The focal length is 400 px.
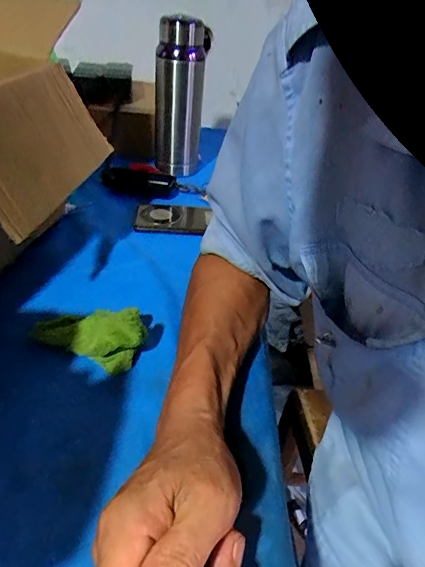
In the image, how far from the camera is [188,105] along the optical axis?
2.154 ft

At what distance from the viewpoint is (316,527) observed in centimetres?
37.1

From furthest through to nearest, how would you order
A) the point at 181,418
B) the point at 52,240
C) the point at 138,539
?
the point at 52,240 > the point at 181,418 > the point at 138,539

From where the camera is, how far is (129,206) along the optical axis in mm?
588

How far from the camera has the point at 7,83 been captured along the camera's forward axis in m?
0.345

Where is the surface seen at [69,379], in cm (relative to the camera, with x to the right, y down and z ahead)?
(-12.7, 8.5, 35.3)

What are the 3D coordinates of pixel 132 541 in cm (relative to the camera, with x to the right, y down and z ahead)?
(-3.8, 12.3, 19.0)

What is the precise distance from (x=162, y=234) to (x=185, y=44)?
0.302 m

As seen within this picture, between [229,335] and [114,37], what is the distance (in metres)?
0.683

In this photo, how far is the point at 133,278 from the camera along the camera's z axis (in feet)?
1.557

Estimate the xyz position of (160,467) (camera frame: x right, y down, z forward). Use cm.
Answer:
(-2.9, 10.1, 21.9)

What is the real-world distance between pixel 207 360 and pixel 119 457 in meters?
0.099

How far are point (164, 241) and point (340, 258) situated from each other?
0.301m

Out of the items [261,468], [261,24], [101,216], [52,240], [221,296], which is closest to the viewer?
[261,468]

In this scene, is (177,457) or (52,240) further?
(52,240)

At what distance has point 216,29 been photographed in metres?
0.894

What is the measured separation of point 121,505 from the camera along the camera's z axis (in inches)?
7.94

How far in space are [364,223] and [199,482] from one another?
0.577 ft

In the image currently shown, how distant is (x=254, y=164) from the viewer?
0.950 feet

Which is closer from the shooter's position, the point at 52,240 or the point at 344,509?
the point at 344,509

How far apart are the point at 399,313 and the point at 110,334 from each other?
230 millimetres

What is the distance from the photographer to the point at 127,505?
0.660 feet
